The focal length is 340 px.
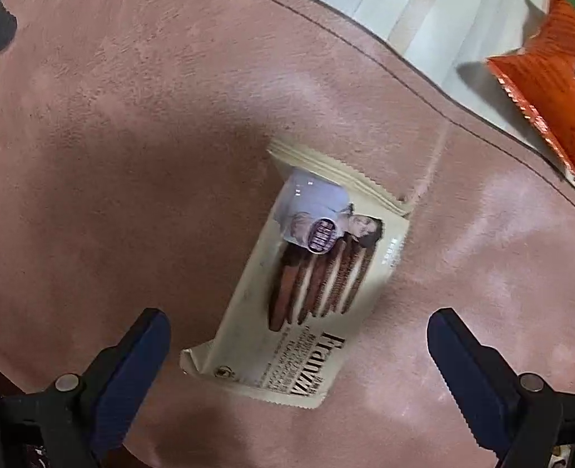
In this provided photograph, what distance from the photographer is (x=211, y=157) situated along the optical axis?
13.6 centimetres

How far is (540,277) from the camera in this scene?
5.77 inches

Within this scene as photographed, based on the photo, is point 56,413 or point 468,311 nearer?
point 56,413

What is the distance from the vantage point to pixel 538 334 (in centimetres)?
15.1

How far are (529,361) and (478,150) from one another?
125mm

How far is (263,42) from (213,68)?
0.080 ft

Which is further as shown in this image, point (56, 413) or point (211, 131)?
point (211, 131)

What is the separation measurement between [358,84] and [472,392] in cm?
12.5

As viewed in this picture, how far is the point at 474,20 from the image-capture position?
130 mm

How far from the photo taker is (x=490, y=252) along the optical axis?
0.474 feet

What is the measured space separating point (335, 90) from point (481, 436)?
0.14 meters

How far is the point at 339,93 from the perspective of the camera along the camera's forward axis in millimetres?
135

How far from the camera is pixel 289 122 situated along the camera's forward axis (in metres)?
0.14

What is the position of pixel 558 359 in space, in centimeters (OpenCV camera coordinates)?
(16.8, 8.2, 15.3)

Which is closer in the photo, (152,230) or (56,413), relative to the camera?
(56,413)

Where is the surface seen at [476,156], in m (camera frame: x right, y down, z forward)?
(0.088, -0.035, 0.139)

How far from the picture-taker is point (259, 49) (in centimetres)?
13.1
